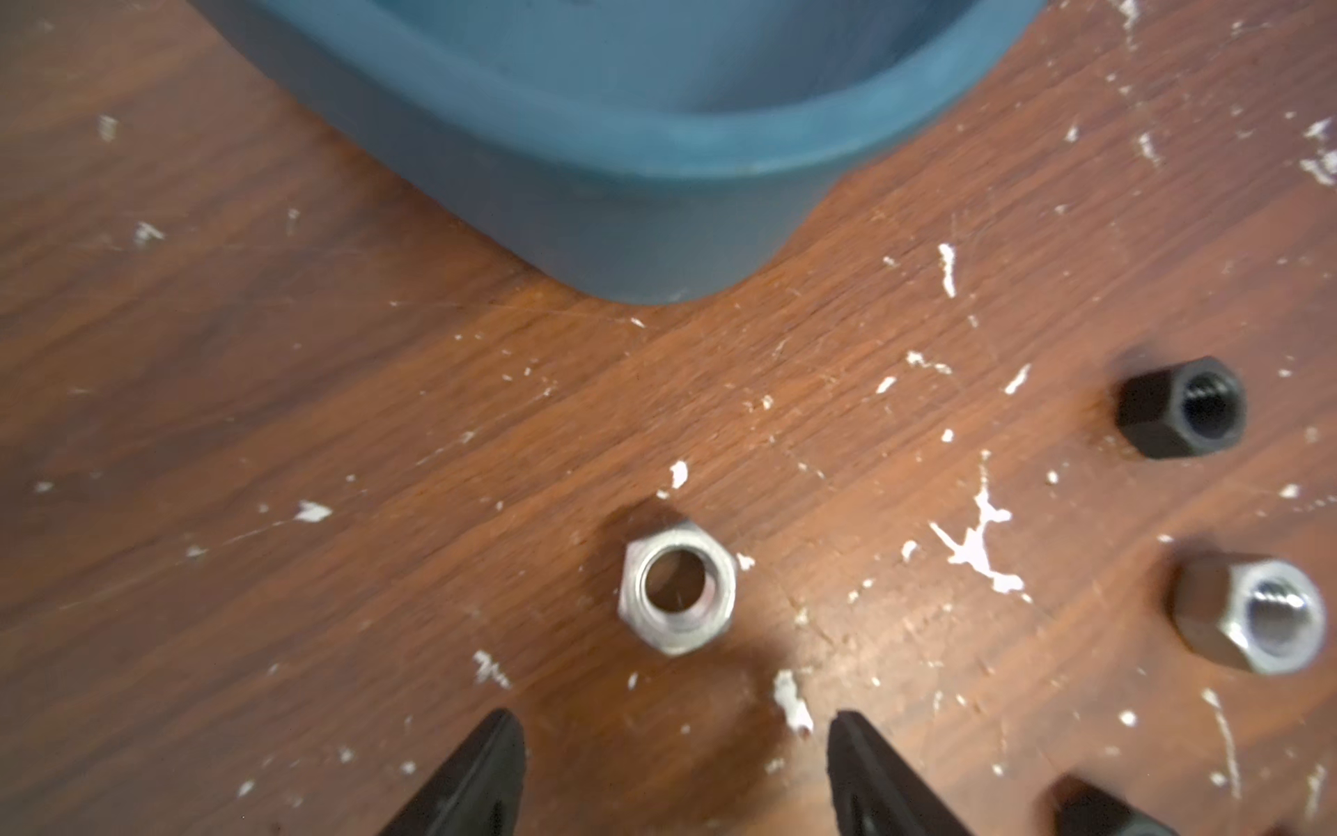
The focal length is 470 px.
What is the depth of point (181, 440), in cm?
9.9
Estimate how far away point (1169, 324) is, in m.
0.121
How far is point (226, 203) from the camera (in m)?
0.102
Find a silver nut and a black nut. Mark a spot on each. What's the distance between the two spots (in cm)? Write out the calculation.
Silver nut: at (675, 634), depth ~ 9.7 cm
Black nut: at (1181, 405), depth ~ 11.2 cm
Offset in the image plane ~ 13.0 cm
Depth offset = 11.2 - 9.7 = 1.5 cm
Distance = sqrt(offset in the image plane**2 + depth offset**2) = sqrt(13.0**2 + 1.5**2) = 13.1 cm
